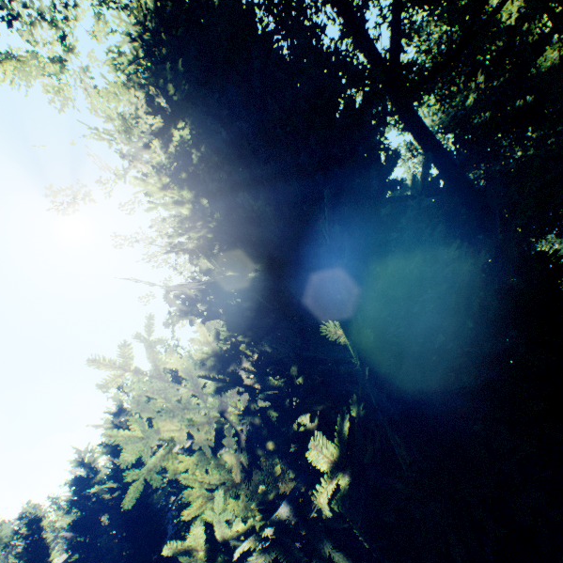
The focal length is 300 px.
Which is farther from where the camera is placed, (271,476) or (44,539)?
(44,539)

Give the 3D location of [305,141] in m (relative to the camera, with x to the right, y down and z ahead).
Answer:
(0.49, -2.84, 6.11)

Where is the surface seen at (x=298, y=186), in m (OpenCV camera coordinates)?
(0.34, -1.95, 6.17)

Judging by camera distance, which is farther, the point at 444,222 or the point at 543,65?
the point at 543,65

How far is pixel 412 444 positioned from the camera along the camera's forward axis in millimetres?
3563

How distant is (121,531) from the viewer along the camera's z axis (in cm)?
1791

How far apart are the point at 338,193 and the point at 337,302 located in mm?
2540

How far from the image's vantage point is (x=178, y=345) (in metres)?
41.1

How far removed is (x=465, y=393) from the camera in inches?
145

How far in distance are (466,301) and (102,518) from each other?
2890 cm

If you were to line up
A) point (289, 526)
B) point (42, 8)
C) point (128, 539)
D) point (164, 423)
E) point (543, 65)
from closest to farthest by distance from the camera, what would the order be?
point (289, 526) < point (164, 423) < point (42, 8) < point (543, 65) < point (128, 539)

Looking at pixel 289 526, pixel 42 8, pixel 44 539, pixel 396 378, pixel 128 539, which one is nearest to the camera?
pixel 289 526

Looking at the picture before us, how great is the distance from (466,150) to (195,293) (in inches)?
1116

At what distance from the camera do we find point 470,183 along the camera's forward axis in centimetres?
533

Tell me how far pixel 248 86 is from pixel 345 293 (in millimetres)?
5218

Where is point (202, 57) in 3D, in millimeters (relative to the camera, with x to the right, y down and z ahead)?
(-1520, -4280, 5714)

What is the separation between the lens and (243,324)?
21.9ft

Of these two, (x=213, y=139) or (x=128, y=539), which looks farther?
(x=128, y=539)

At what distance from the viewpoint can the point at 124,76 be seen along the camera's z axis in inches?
335

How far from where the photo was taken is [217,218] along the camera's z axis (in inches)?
245

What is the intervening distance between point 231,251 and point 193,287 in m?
1.23

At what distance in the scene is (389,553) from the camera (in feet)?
14.0

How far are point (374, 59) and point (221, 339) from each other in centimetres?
1592
